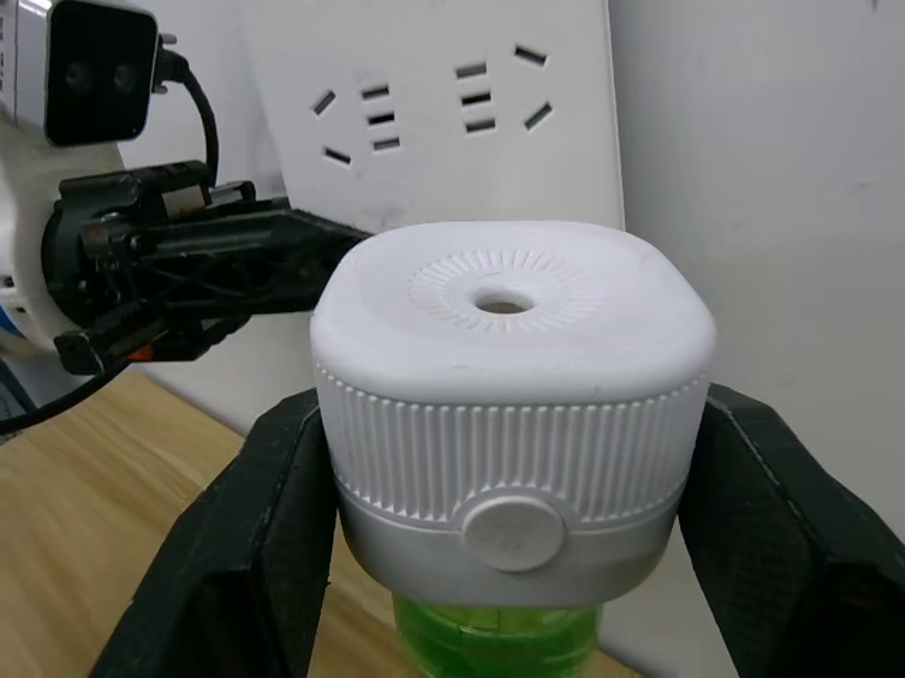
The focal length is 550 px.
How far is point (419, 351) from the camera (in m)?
0.066
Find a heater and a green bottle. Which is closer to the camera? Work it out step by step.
Heater: at (512, 410), depth ≈ 6.3 cm
Green bottle: at (495, 640), depth ≈ 8.7 cm
Compare the depths: 6.3 < 8.7
Answer: heater
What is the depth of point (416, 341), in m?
0.068
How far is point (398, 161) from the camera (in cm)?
13.9
